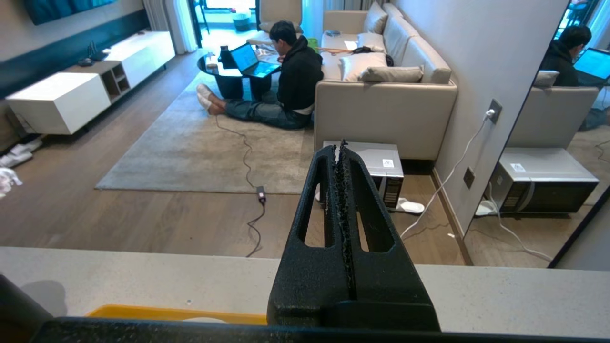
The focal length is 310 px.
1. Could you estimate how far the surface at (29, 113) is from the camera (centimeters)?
Approximately 231.5 centimeters.
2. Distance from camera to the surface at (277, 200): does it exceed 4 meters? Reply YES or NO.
NO.
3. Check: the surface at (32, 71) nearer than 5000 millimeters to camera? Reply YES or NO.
YES.
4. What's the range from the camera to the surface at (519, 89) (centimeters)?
Roughly 125.9 centimeters.
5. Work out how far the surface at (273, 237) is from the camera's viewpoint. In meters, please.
Maybe 1.732 meters.
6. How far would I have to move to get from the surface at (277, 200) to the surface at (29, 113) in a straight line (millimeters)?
Roughly 2071 millimeters.
